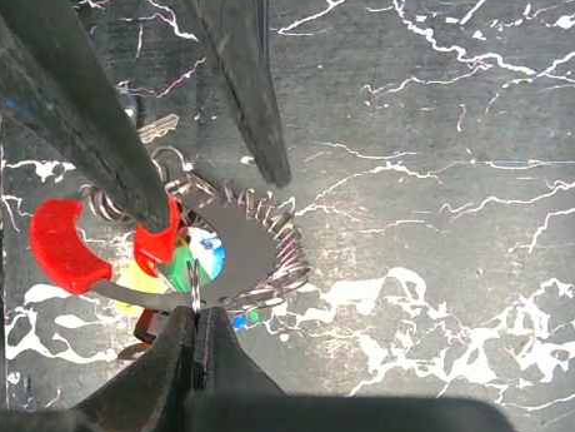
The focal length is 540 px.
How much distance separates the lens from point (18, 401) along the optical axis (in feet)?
0.861

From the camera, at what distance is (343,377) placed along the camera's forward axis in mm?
273

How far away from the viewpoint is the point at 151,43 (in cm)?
27.2

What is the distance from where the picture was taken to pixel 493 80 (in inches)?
11.11

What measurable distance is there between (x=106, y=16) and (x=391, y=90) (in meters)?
0.147

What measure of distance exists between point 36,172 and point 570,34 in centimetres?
27.3

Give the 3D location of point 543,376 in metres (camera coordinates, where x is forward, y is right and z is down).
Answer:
(0.280, 0.127, 0.080)

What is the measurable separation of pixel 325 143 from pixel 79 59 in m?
0.180

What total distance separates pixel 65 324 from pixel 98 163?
0.614 feet

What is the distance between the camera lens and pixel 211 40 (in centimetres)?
9.7

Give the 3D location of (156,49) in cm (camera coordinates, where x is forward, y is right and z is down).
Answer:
(27.2, -6.6, -8.3)

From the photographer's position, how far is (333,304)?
0.899 feet

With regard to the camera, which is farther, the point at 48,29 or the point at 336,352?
the point at 336,352

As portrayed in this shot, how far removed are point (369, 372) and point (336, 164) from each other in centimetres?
10.5

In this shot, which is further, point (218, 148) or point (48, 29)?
point (218, 148)

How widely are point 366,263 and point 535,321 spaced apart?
8.8 cm

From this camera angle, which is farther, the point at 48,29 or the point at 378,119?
the point at 378,119

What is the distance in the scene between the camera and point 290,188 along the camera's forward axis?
0.274 m

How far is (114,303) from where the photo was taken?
0.268 meters

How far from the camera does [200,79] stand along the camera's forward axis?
273 mm

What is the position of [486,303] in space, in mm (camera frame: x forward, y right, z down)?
(279, 98, 44)
